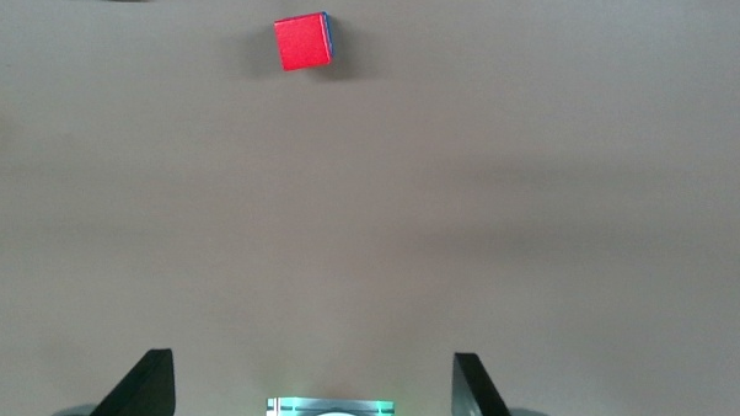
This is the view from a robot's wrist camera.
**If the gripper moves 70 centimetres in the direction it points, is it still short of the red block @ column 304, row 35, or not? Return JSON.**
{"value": false}

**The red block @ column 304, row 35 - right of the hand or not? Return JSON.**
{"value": false}

